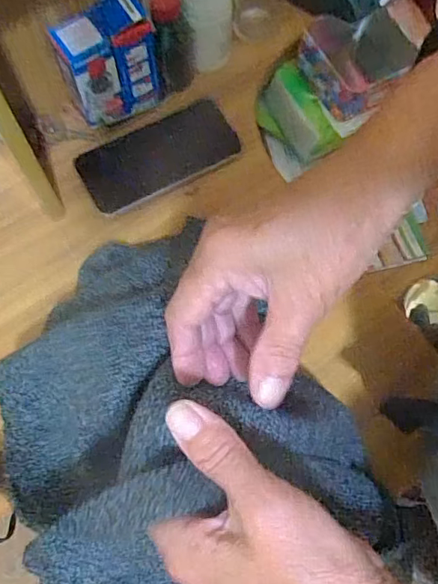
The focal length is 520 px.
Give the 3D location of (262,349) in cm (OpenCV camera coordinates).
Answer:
(2.1, 2.8, 25.4)

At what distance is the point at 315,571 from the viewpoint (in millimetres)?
197

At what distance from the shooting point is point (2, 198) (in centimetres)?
52.6

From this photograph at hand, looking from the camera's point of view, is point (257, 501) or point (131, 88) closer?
point (257, 501)

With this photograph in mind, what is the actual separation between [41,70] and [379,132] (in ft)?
1.256

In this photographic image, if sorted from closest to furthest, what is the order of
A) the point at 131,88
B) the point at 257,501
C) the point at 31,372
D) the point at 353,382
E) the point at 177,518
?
the point at 257,501 < the point at 177,518 < the point at 31,372 < the point at 353,382 < the point at 131,88

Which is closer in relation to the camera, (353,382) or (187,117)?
(353,382)

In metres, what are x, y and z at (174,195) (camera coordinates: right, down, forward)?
(-0.045, -0.096, 0.525)

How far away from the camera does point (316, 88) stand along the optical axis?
59.9cm

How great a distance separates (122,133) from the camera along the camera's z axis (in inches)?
21.43

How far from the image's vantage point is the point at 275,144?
640 millimetres

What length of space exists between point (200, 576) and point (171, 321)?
0.395ft

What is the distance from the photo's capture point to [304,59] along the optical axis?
590mm

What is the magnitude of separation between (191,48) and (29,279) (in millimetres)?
283

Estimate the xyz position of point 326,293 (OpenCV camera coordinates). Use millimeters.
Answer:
(50, 1, 245)

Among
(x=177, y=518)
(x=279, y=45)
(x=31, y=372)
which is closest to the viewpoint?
(x=177, y=518)

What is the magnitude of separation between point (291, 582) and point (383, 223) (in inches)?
6.15

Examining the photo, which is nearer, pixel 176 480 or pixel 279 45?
pixel 176 480

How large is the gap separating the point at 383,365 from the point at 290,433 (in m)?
0.207

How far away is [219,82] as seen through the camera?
1.865 feet

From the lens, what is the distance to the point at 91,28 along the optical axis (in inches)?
18.85

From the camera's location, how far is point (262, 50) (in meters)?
0.592

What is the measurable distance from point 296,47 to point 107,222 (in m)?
0.289
